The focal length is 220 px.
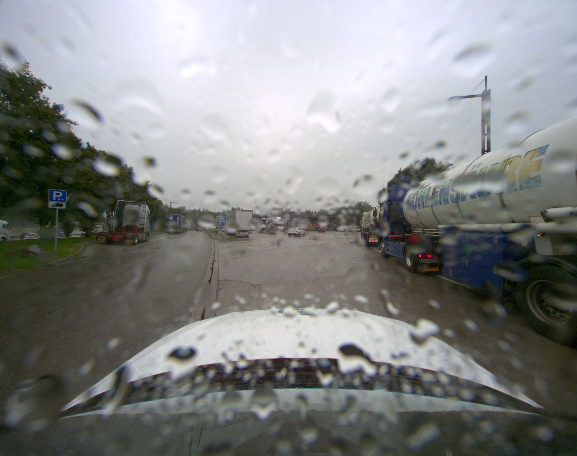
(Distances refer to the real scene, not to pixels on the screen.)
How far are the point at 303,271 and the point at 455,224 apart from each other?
4496 mm

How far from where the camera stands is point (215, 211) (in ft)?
109

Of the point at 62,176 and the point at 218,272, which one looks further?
the point at 62,176

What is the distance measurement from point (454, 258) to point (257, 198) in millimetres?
28688

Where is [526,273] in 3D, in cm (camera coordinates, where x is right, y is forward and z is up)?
(365, 337, -71)

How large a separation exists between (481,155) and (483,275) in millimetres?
2769

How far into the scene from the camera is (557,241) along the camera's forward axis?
3256 millimetres

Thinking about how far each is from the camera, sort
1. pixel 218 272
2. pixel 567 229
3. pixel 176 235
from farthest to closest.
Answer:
pixel 176 235
pixel 218 272
pixel 567 229

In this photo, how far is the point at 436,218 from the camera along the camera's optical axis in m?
6.45

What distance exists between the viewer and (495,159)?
4.27 meters

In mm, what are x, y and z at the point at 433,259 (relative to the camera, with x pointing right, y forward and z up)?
(4444, 6799, -1029)

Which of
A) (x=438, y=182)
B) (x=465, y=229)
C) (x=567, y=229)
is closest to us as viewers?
(x=567, y=229)

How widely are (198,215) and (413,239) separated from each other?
99.4ft

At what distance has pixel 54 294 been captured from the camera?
15.8 feet

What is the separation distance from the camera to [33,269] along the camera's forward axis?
8196 millimetres

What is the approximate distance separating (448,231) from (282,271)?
194 inches

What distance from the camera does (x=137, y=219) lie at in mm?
21025

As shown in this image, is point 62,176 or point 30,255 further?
point 62,176

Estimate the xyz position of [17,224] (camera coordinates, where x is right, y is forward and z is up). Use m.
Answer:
(-12.83, 10.06, 0.11)

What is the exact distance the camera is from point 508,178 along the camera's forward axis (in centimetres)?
377

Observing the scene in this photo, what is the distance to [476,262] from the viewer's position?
442 centimetres

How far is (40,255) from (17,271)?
5.43 ft

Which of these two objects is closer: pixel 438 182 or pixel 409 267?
pixel 438 182
